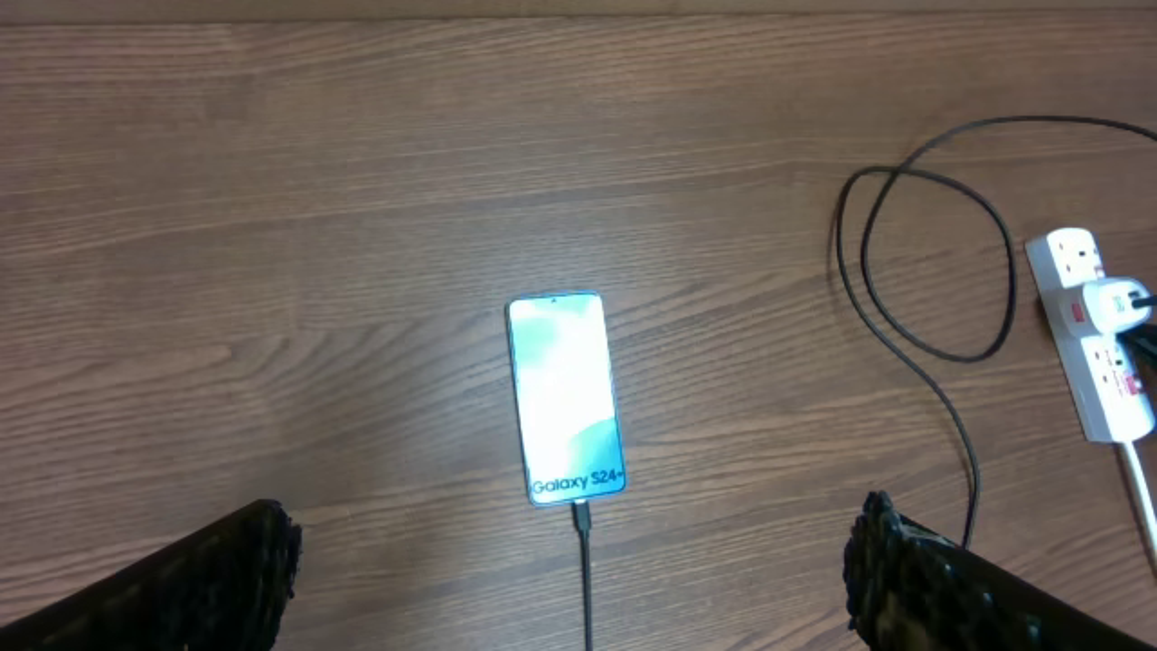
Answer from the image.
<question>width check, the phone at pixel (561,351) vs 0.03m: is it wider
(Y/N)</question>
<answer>Y.</answer>
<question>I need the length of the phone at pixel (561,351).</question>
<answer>0.16m.</answer>
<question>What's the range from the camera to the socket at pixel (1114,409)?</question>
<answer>0.54m.</answer>
